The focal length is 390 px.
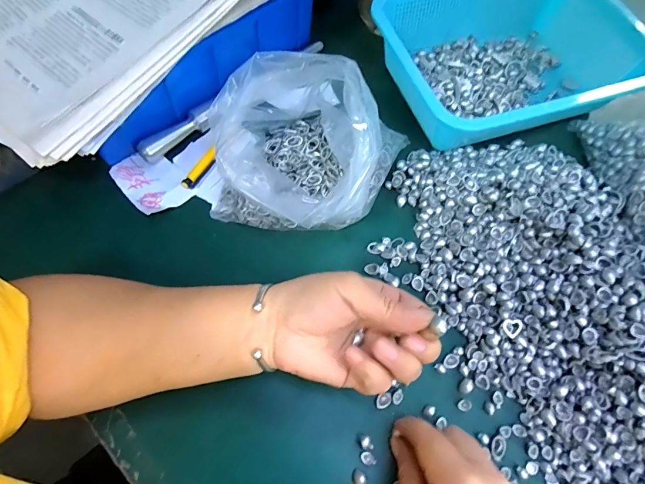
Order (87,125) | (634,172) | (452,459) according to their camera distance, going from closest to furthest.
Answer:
(452,459) → (87,125) → (634,172)

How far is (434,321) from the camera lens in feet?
0.758

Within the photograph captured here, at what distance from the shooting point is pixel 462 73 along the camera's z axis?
0.448m

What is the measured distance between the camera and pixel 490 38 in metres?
0.476

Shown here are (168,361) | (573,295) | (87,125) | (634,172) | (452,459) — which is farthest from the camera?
(634,172)

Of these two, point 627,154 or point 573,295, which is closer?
point 573,295

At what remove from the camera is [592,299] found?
309 mm

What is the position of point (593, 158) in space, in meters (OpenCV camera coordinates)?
(0.278, -0.086, 0.403)

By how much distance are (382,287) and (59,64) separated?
0.960ft

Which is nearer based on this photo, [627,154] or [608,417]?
[608,417]

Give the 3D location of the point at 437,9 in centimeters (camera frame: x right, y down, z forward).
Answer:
(12.6, -25.6, 43.2)

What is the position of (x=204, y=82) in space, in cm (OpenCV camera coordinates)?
(-11.5, -15.5, 38.3)

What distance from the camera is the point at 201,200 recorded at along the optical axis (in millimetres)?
372

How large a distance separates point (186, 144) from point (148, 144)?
1.40 inches

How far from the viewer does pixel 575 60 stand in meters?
0.456

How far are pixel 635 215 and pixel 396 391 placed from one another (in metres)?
0.264

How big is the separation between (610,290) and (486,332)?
9.9 centimetres

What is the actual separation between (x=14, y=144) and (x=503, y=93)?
46.2 centimetres

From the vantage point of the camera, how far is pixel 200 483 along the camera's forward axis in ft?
0.908

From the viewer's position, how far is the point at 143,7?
0.315m

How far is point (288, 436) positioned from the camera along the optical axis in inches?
11.67

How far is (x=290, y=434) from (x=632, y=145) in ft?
1.331

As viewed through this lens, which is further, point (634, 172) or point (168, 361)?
point (634, 172)
